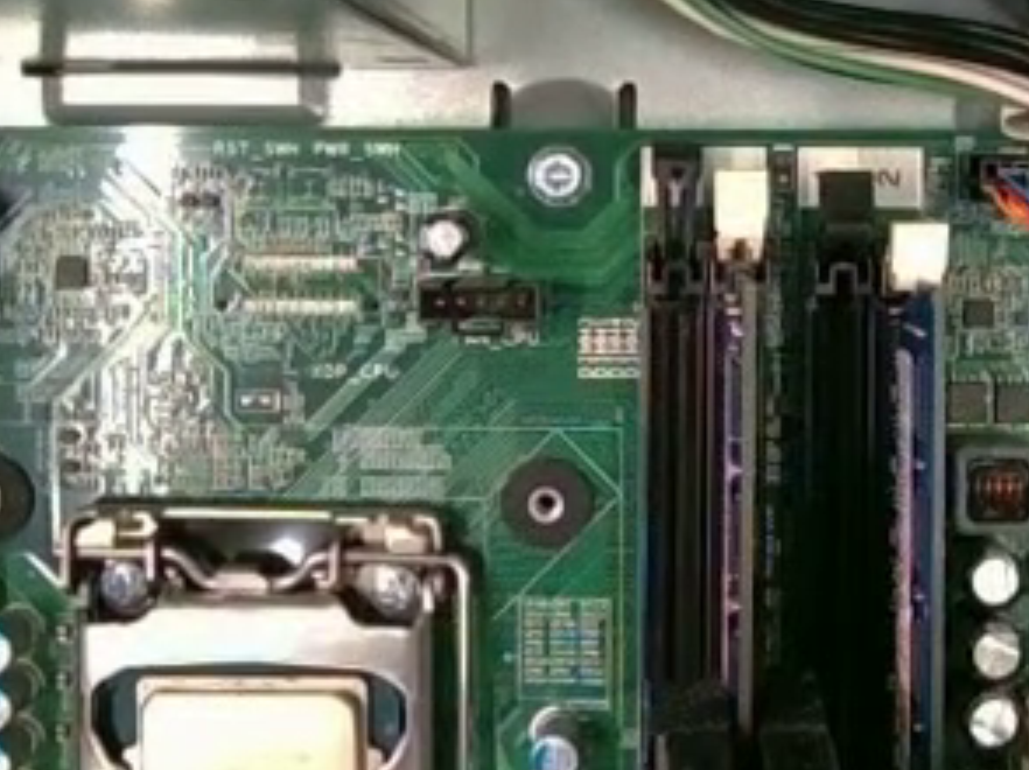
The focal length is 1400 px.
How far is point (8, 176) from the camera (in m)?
0.185
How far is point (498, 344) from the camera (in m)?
0.183
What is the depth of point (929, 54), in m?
0.180
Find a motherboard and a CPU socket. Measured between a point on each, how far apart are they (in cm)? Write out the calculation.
Motherboard: at (82, 533), depth ≈ 18.0 cm
CPU socket: at (278, 666), depth ≈ 18.0 cm
Offset in the image plane ≈ 3.1 cm
Depth offset = 18.0 - 18.0 = 0.0 cm
Distance = sqrt(offset in the image plane^2 + depth offset^2) = sqrt(3.1^2 + 0.0^2) = 3.1 cm
